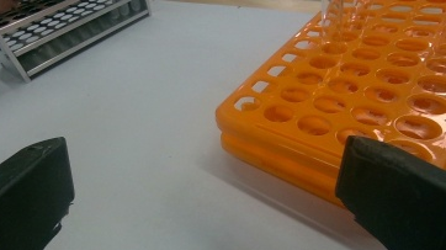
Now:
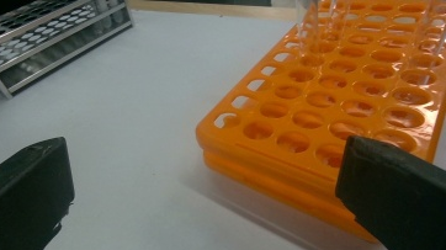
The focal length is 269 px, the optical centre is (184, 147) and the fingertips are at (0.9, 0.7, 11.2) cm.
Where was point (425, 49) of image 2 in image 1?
out of view
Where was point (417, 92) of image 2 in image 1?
[442, 80]
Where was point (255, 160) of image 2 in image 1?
[275, 142]
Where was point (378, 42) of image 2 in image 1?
[404, 31]
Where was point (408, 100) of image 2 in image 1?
[434, 88]
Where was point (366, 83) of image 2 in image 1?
[390, 70]
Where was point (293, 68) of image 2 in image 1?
[315, 55]
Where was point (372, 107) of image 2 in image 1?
[396, 95]
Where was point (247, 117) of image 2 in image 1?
[267, 101]
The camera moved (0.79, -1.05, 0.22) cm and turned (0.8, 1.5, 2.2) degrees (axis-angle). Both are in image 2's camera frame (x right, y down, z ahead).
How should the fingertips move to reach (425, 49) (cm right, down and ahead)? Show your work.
Same point in image 1: out of view, so can't triangulate
Depth by eye ~ 19.6 cm
Right of the camera ~ 17.8 cm
Down from the camera ~ -7.2 cm
Offset = (right, down, depth) - fingertips = (17.8, -7.2, 19.6) - (0.9, 0.7, 11.2) = (16.9, -7.9, 8.4) cm
Is that point where the fingertips would close? no
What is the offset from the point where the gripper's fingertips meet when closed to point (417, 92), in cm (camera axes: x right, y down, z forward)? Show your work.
Same point in image 1: (442, 80)
Lens distortion: small
With the camera's turn undone = (442, 80) rotated by (-0.8, -1.5, -2.2) degrees = (425, 76)
Parallax in y = 76 - 92 = -16 px
Pixels from centre = 76 - 147 = -71 px
Depth = (focal length * move down - pixels from centre * move ahead) / parallax = (269 * (-1.05) - (-71) * 0.22) / (-16) = (-282.45 - (-15.62)) / (-16) = -266.83 / (-16) = 16.7 cm
Right of the camera = (x - centre x) * depth / focal length = (417 - 184) * 16.7 / 269 = 14.5 cm
Down from the camera = (y - centre y) * depth / focal length = (92 - 147) * 16.7 / 269 = -3.4 cm
Offset = (right, down, depth) - fingertips = (14.5, -3.4, 16.7) - (0.9, 0.7, 11.2) = (13.6, -4.1, 5.5) cm
Is that point where the fingertips would close? no
